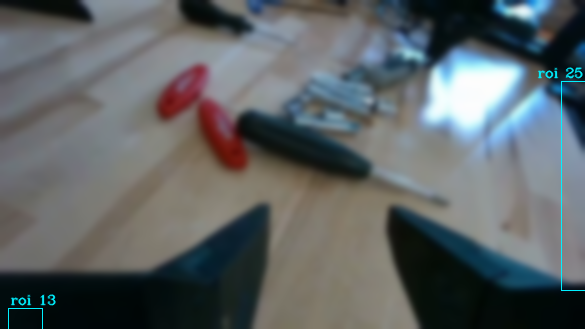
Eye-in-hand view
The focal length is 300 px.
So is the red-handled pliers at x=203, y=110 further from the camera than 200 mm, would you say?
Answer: Yep.
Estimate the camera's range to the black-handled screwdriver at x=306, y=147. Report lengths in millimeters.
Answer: 245 mm.
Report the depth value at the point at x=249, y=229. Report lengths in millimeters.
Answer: 82 mm.
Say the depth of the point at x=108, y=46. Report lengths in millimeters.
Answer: 304 mm.
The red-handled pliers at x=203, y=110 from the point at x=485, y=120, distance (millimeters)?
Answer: 353 mm.
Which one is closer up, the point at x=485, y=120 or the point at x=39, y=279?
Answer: The point at x=39, y=279.
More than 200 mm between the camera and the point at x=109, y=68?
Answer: Yep.
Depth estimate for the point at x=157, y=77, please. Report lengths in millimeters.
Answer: 290 mm.
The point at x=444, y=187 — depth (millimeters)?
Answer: 284 mm.
